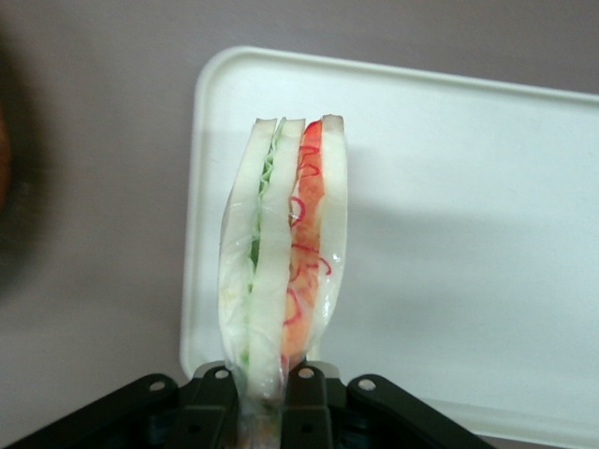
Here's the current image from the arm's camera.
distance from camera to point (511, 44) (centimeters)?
23.6 cm
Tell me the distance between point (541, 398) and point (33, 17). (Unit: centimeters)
47.7 cm
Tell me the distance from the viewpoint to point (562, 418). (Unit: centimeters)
30.0 cm
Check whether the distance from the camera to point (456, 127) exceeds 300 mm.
no
